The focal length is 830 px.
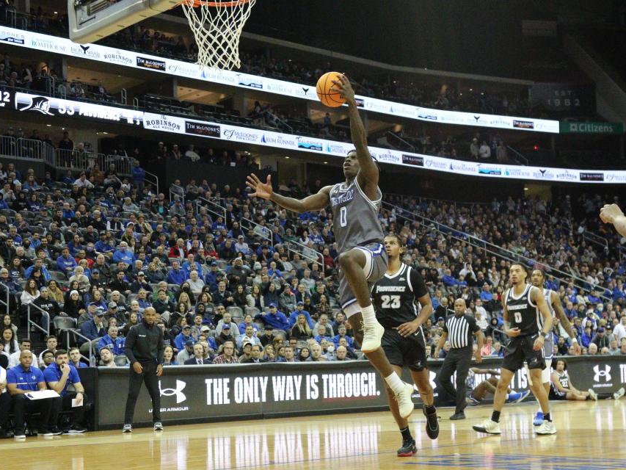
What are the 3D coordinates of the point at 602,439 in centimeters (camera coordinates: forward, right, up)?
(1028, 358, -253)

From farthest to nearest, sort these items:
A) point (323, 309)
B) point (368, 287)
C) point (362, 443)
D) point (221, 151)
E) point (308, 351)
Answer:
point (221, 151)
point (323, 309)
point (308, 351)
point (362, 443)
point (368, 287)

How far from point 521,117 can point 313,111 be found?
1164 centimetres

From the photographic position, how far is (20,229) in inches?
838

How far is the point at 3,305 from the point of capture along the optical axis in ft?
61.5

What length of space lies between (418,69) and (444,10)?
3.61 m

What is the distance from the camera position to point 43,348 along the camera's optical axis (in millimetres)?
17950

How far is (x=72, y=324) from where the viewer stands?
17740 mm

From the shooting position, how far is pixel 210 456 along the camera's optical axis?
9325 mm

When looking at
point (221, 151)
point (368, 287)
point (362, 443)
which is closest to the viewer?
point (368, 287)

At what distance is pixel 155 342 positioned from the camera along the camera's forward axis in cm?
1487

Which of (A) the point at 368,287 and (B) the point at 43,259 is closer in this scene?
(A) the point at 368,287

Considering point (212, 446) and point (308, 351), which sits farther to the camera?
point (308, 351)

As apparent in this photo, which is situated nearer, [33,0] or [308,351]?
[308,351]

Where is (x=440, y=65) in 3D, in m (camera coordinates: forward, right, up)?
(48.33, 7.42, 9.83)

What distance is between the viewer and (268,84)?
37053 millimetres

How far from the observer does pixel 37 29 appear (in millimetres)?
30181

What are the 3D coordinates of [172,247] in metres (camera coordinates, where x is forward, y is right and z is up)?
(23.31, -3.93, -0.36)

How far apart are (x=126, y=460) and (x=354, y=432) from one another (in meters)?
4.35

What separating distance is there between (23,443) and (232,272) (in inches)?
419

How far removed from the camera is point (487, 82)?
4980 centimetres

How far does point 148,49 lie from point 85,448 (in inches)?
987

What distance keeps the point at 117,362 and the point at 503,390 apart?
8.22 m
